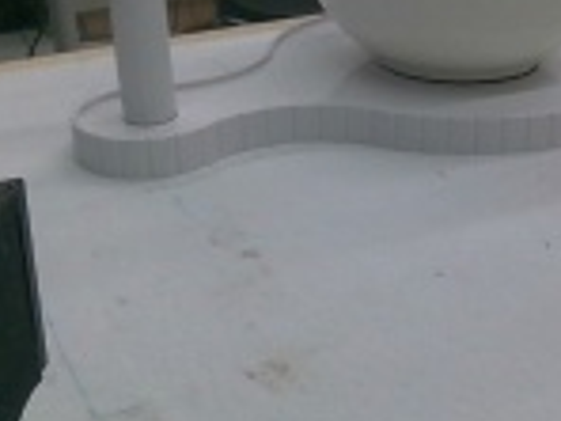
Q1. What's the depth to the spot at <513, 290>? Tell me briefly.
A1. Approximately 23.0 cm.

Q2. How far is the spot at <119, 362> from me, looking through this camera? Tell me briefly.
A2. 21.1 cm, roughly.

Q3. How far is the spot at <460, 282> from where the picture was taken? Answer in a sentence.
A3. It's 23.5 cm away.

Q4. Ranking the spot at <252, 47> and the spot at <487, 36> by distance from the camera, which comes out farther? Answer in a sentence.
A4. The spot at <252, 47> is further.

